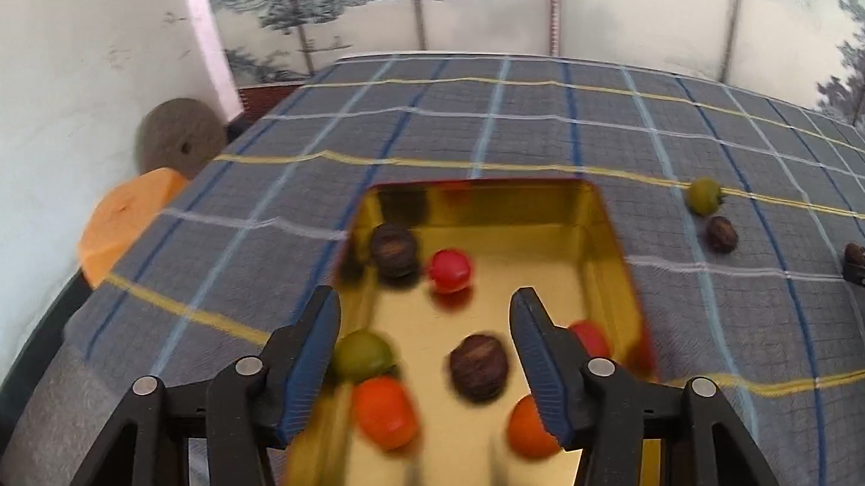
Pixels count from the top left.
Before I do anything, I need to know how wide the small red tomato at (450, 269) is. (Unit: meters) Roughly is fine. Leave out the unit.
0.03
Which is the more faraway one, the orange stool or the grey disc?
grey disc
